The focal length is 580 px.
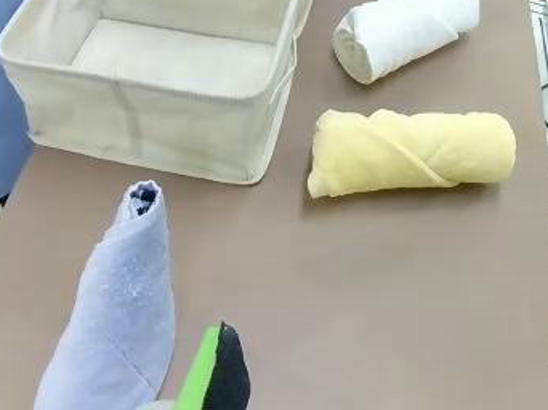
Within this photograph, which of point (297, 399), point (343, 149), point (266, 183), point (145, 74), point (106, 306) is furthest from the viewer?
point (145, 74)

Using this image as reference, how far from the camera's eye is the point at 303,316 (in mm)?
544

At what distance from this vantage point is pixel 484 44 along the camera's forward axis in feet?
2.492

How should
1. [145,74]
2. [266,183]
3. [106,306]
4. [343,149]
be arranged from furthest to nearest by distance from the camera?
[145,74], [266,183], [343,149], [106,306]

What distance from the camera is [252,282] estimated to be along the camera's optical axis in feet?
1.832

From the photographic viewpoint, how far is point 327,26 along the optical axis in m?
0.754

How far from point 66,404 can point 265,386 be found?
6.93 inches

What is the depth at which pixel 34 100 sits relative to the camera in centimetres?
55.8

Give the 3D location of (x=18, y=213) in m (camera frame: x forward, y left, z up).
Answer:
(0.576, 0.271, -0.013)

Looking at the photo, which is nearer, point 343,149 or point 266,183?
point 343,149

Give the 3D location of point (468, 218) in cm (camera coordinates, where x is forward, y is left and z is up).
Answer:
(60.9, -21.1, -1.7)

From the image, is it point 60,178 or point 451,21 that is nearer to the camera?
point 60,178

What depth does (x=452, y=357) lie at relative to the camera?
527 mm

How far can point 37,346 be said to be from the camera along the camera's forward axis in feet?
1.664

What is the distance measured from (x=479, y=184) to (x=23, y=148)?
62.8cm

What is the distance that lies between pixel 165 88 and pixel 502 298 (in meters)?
0.390

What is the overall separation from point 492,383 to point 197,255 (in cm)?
31.3

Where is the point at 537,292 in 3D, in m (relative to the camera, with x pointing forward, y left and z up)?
(0.565, -0.275, -0.096)

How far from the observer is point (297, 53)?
0.717m

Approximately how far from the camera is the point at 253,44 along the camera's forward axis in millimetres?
712

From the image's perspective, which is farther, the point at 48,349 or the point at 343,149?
the point at 343,149

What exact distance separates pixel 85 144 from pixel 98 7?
0.214m

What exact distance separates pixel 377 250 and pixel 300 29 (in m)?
0.314
